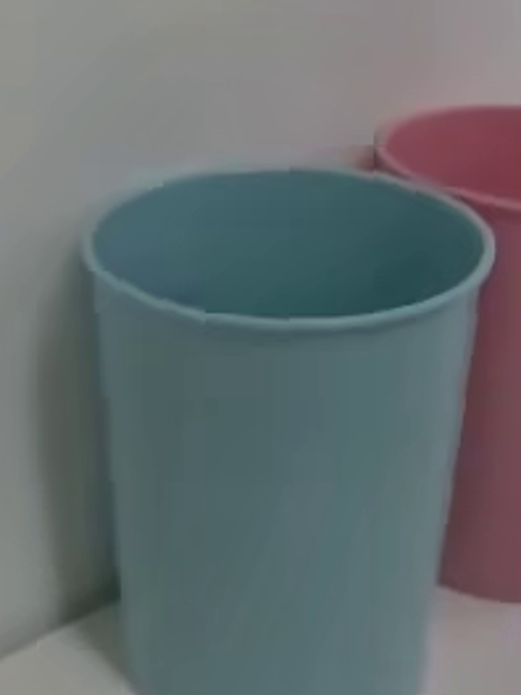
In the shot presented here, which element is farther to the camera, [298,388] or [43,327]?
[43,327]

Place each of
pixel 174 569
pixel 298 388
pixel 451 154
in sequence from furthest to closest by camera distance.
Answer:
pixel 451 154 → pixel 174 569 → pixel 298 388

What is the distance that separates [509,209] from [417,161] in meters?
0.125

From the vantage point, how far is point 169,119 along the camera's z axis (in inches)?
18.42

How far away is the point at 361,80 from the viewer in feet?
1.760

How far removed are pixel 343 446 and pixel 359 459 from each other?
0.035 feet

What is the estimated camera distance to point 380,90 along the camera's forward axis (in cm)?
54.8

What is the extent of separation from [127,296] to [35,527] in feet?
0.589

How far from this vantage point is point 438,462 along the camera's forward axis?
1.409 ft

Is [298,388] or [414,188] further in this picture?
[414,188]

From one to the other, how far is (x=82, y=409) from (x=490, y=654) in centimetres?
23.3

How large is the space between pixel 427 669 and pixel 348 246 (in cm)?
20.8

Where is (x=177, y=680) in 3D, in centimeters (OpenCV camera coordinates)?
(-3.8, 14.9, 46.5)

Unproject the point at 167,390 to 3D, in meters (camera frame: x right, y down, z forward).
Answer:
(-0.035, 0.016, 0.384)

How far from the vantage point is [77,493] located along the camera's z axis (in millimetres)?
515

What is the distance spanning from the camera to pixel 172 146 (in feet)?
1.556

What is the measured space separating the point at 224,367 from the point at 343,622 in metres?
0.135

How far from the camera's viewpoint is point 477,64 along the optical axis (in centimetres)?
58.9

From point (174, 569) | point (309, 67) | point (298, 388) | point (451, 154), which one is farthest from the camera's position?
point (451, 154)

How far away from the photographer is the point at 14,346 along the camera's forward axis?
457 mm

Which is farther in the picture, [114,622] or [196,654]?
[114,622]

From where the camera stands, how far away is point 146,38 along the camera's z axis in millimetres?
444

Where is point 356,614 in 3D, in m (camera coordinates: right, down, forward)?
(0.039, 0.110, 0.436)
